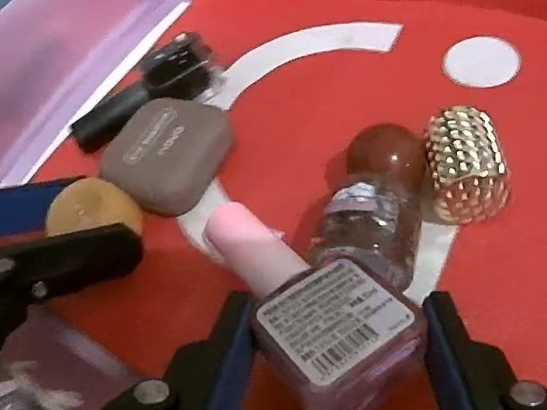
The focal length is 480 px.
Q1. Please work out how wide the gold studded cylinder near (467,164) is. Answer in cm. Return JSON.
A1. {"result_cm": 2.4}

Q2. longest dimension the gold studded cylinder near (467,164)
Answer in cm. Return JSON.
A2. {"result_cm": 3.7}

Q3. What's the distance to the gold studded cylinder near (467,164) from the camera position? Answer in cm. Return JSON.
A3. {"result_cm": 14.0}

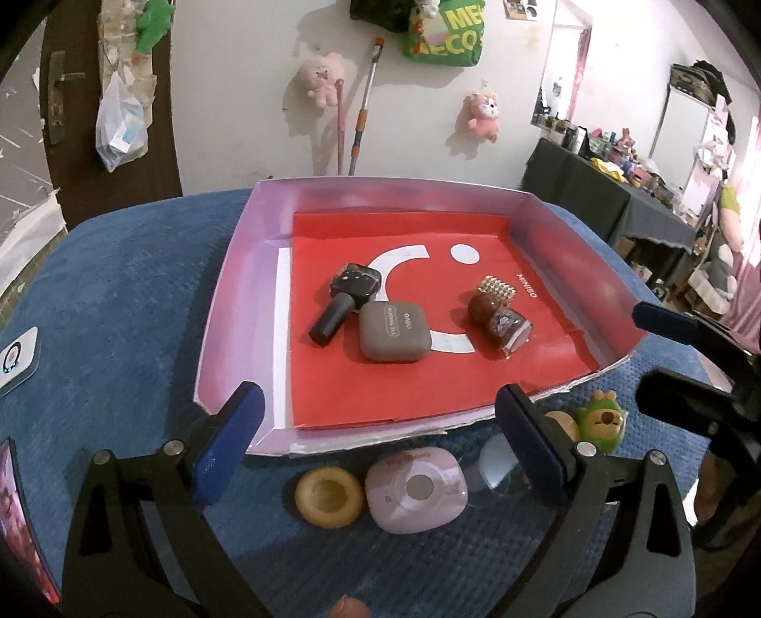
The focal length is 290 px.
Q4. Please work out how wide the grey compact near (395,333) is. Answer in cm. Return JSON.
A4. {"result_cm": 4.8}

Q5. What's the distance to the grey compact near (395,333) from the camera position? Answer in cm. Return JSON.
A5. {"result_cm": 19.6}

